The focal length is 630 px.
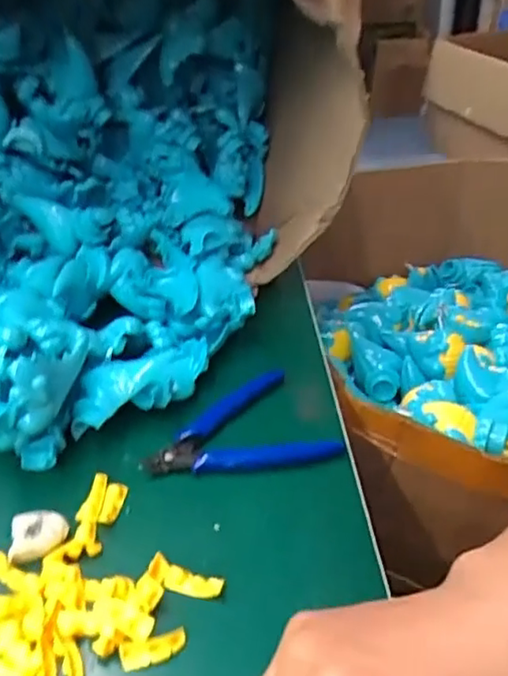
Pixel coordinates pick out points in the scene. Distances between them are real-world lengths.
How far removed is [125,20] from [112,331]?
32.3cm

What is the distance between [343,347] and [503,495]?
0.25m

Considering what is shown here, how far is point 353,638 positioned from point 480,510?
0.30 m

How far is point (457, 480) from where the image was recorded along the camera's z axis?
0.46 metres

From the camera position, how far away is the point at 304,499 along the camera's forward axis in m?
0.36

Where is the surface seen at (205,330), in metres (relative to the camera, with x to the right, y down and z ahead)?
(-0.035, -0.005, 0.448)

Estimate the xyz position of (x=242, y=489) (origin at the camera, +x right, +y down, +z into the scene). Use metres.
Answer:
(-0.007, 0.087, 0.358)

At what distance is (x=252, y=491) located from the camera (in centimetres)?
35.8

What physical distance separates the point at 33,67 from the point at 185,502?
40.0 centimetres

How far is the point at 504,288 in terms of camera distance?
820mm

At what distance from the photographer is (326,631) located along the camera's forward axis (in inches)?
8.04

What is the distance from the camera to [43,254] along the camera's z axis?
0.49 metres

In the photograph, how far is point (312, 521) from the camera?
1.149 ft

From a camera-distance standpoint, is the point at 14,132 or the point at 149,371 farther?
the point at 14,132

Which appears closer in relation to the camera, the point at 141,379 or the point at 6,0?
the point at 141,379

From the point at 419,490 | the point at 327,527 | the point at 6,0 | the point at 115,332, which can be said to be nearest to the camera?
the point at 327,527

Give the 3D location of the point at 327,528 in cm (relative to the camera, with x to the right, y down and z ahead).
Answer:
(4.1, 10.6, 34.7)

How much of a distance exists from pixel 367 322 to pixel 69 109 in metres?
0.37

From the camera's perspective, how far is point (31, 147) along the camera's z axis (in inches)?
20.54

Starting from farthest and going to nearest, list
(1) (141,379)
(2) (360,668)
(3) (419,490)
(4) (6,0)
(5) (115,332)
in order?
1. (4) (6,0)
2. (3) (419,490)
3. (5) (115,332)
4. (1) (141,379)
5. (2) (360,668)

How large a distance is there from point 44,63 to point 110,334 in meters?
0.27

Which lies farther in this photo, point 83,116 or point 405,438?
point 83,116

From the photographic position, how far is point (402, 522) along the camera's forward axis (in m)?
0.50
